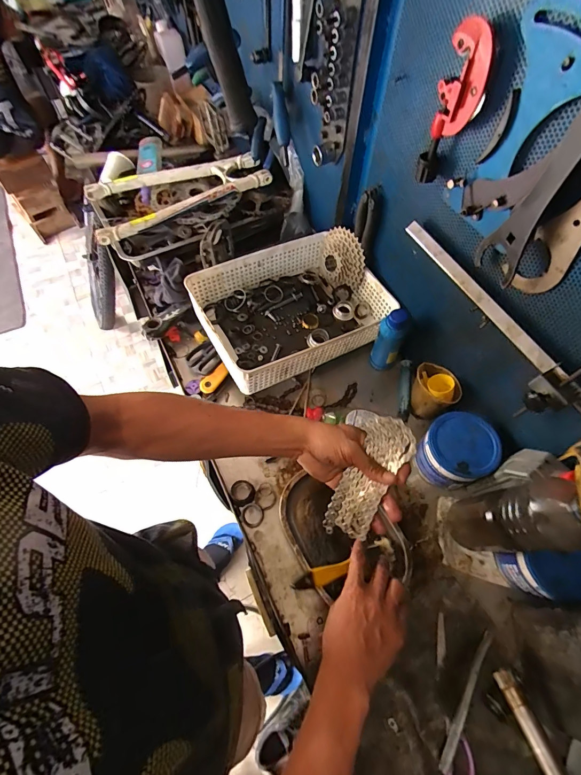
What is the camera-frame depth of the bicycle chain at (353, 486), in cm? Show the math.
Edges: (389, 416), (353, 539)
Real size parallel to the image plane ~ 16.5 cm
Size in pixels = sqrt((389 - 353)**2 + (539 - 416)**2) = 128 px
Focal length ~ 350 px
Depth = focal length * real size / size in pixels = 350 * 16.5 / 128 = 45.1 cm
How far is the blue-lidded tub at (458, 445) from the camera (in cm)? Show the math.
Edges: (415, 455), (502, 455)
Real size parallel to the image plane ~ 13.9 cm
Size in pixels = 502 - 415 = 87 px
Depth = focal length * real size / size in pixels = 350 * 13.9 / 87 = 55.9 cm
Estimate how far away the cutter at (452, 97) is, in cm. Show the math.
Edges: (475, 14), (432, 181)
Real size parallel to the image plane ~ 19.5 cm
Size in pixels = sqrt((475 - 432)**2 + (181 - 14)**2) = 172 px
Depth = focal length * real size / size in pixels = 350 * 19.5 / 172 = 39.7 cm
